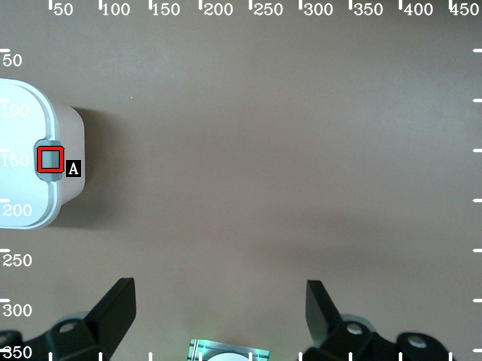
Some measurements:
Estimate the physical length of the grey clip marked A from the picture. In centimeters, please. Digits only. 6.8
